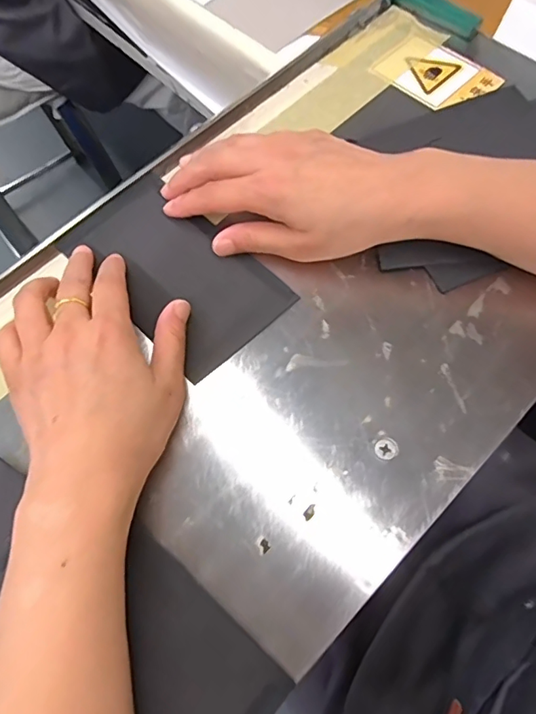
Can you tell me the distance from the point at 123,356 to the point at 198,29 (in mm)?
572

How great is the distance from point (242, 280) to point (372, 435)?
0.125 m

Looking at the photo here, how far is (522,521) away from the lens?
448mm

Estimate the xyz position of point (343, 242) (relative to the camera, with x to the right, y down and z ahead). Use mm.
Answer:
(44, -68, 296)

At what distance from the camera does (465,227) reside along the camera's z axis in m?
0.286

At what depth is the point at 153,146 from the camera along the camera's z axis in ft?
4.988

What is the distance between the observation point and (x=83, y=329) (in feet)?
0.860

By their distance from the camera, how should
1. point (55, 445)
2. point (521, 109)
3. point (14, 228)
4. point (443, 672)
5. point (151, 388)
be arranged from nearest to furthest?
point (55, 445) → point (151, 388) → point (521, 109) → point (443, 672) → point (14, 228)

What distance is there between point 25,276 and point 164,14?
0.531m

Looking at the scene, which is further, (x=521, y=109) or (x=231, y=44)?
(x=231, y=44)

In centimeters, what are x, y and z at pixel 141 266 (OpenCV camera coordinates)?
(-8.2, -5.9, 32.6)

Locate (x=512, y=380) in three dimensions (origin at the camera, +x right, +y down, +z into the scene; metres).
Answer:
(0.142, 0.014, 0.290)

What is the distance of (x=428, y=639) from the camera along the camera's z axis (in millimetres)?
429

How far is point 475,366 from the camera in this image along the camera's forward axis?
29.3 centimetres

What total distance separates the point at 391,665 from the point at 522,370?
285 mm

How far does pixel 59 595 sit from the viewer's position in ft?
0.673

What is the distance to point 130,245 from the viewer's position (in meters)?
0.334

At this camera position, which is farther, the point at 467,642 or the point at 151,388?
the point at 467,642

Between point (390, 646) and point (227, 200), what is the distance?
1.262 ft

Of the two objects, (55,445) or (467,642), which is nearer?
(55,445)

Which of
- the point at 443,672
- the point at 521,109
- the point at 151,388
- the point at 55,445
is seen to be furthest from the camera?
the point at 443,672

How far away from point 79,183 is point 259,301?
5.004 ft

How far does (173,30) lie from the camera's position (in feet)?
2.239
